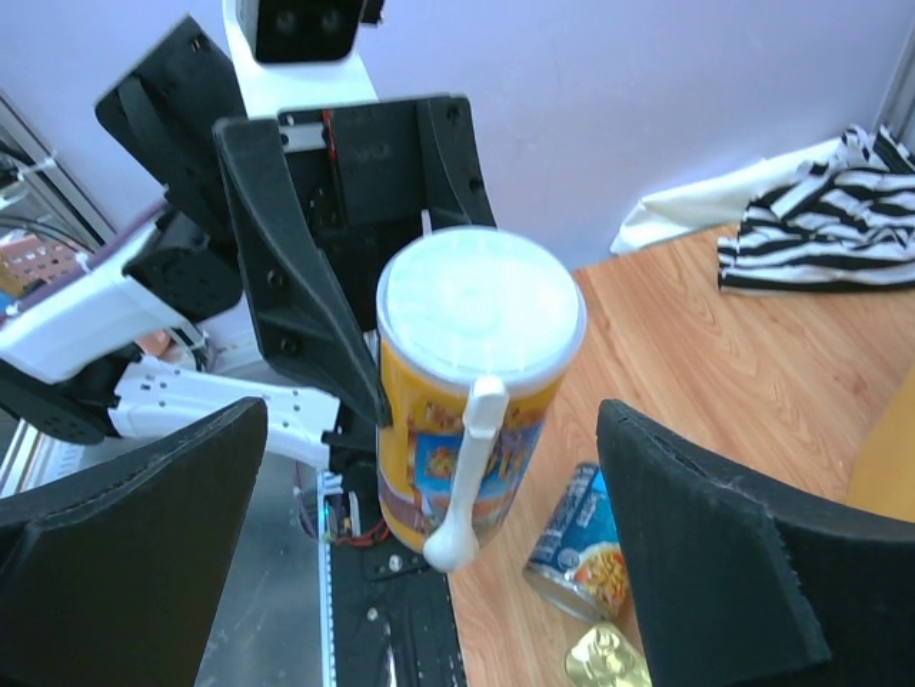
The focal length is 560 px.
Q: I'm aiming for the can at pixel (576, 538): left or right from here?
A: right
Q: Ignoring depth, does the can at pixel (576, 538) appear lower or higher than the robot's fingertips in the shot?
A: lower
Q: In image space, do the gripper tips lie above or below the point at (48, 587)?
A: above
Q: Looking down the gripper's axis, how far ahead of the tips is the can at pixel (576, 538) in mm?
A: 89
